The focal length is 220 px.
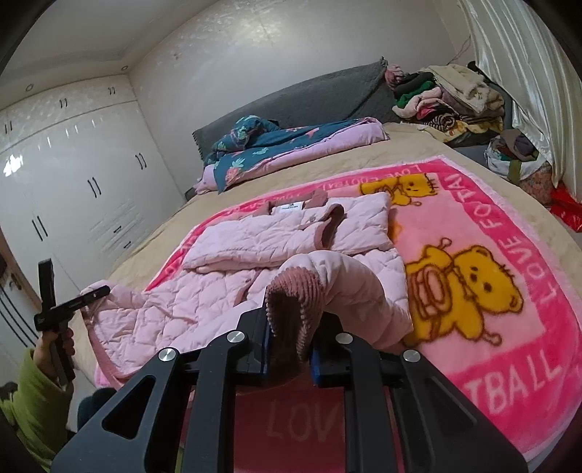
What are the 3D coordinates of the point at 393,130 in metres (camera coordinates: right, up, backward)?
(0.728, 0.760, -1.320)

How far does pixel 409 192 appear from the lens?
530mm

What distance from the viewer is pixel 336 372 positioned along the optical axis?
0.203ft

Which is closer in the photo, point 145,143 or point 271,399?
point 271,399

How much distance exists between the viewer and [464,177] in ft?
1.508

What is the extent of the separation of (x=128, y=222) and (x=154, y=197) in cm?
55.1

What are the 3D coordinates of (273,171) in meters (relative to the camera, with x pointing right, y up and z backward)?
(-0.106, 0.437, -1.405)

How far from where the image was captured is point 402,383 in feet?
0.178

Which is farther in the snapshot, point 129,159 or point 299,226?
point 129,159

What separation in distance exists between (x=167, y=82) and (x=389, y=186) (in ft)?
9.804

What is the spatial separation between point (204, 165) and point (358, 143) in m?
1.458

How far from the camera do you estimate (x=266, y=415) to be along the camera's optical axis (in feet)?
0.694

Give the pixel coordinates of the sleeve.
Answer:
(357, 280)

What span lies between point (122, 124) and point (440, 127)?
3378 mm

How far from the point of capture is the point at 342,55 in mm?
1613

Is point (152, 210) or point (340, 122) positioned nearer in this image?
point (340, 122)

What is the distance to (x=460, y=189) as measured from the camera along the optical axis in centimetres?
43.2

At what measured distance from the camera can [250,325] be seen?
85 mm
